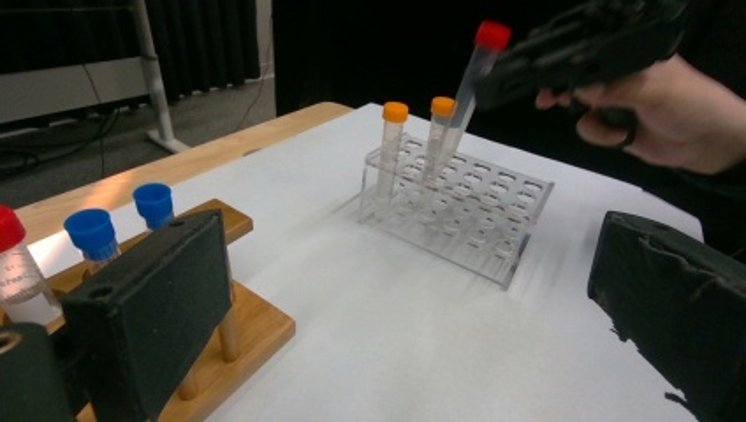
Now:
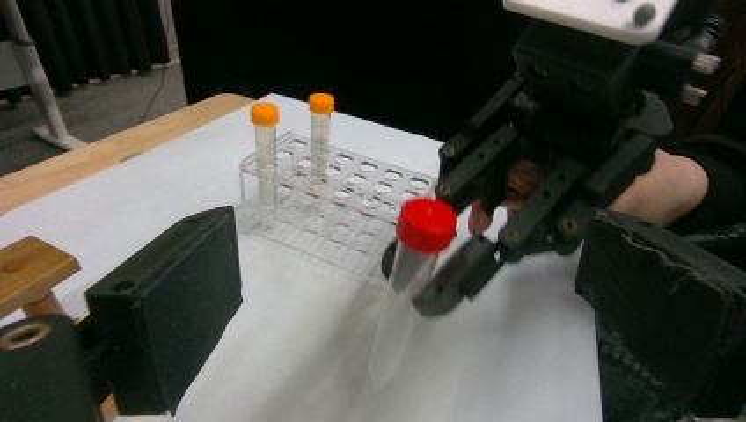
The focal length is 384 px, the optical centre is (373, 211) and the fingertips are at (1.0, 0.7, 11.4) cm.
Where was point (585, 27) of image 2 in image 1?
out of view
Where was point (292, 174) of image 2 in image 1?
[413, 170]
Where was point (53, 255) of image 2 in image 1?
[235, 215]
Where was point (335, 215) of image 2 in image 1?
[449, 210]
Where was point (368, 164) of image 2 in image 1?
[481, 166]
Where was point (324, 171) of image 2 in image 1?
[440, 169]
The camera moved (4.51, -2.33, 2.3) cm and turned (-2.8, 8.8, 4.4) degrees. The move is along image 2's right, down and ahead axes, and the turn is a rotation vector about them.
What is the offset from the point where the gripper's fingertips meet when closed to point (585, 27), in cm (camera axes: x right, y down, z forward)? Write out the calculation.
Same point in image 1: out of view, so can't triangulate
Depth by eye ≈ 13.7 cm
Right of the camera ≈ 7.7 cm
Down from the camera ≈ -6.7 cm
Offset = (right, down, depth) - fingertips = (7.7, -6.7, 13.7) - (1.0, 0.7, 11.4) = (6.7, -7.4, 2.3) cm
Between the fingers? no
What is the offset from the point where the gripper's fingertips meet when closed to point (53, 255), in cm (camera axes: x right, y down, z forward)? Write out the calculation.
Same point in image 1: (235, 215)
Lens distortion: small
With the camera's turn undone = (235, 215) rotated by (2.8, -8.8, -4.4) degrees = (164, 210)
Parallax in x = 164 - 53 = 111 px
Pixels from centre = 164 - 373 = -209 px
Depth = (focal length × move right - pixels from centre × move ahead) / parallax = (384 × 4.51 - (-209) × 2.3) / 111 = (1731.84 - (-480.7)) / 111 = 2212.54 / 111 = 19.9 cm
Right of the camera ≈ -16.8 cm
Down from the camera ≈ 2.3 cm
Offset = (right, down, depth) - fingertips = (-16.8, 2.3, 19.9) - (1.0, 0.7, 11.4) = (-17.8, 1.6, 8.5) cm
Between the fingers? no
